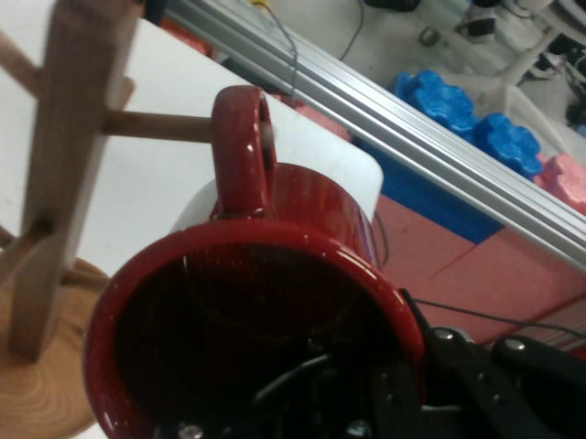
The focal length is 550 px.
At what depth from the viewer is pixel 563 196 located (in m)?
1.030

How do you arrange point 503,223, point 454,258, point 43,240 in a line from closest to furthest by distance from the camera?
point 43,240 → point 503,223 → point 454,258

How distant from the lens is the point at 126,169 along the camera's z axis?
52.4 cm

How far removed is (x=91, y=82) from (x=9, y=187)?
328 millimetres

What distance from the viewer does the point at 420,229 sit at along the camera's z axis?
1.108 m

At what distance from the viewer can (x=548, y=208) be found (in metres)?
0.974

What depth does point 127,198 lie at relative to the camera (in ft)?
1.665

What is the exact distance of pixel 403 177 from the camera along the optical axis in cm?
100.0

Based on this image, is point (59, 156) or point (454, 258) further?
point (454, 258)

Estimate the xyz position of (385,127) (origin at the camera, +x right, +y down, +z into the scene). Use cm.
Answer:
(14.5, -14.6, 88.3)

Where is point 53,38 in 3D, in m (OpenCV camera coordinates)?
(-0.074, -0.056, 0.172)

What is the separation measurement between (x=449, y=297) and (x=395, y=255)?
190mm

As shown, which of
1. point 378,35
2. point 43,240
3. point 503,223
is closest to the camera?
point 43,240

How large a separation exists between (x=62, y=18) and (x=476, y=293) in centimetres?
120.1

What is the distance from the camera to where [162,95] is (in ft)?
1.956

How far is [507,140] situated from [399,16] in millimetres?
1546

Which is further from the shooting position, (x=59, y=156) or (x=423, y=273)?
(x=423, y=273)

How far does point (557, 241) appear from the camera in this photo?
3.269 feet

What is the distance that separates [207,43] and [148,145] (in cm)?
35.8

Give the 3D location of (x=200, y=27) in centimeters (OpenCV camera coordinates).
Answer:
(-13.6, -27.8, 80.8)

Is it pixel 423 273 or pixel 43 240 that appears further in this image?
pixel 423 273

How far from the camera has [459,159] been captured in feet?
2.987

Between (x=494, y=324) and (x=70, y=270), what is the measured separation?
3.803ft
